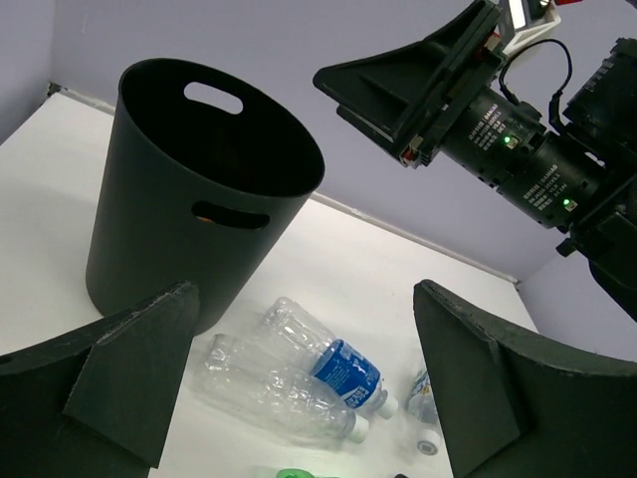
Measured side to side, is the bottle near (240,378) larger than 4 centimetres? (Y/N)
Y
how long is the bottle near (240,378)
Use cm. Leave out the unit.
20.5
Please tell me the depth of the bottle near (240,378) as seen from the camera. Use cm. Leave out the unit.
44.7
